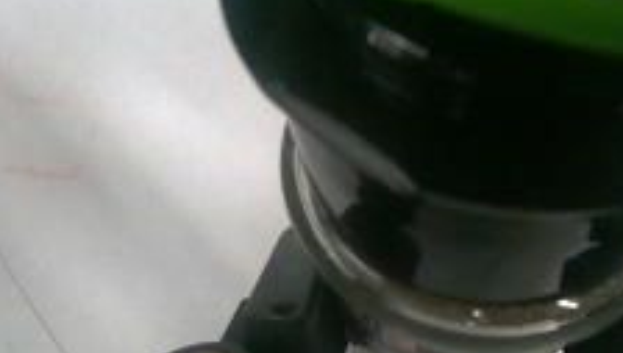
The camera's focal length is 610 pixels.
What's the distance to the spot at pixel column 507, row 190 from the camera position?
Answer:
Looks like 4.0 centimetres.
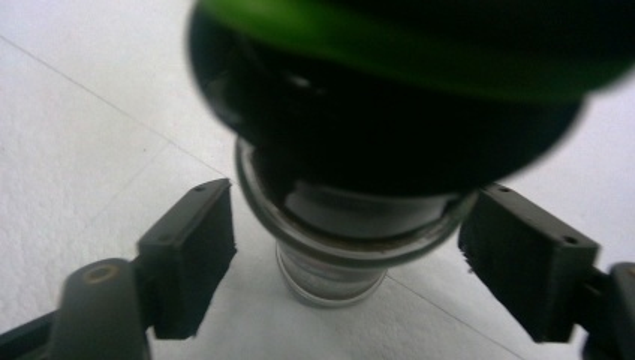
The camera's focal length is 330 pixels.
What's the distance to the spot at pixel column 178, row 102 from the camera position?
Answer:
Looks like 15.9 centimetres.
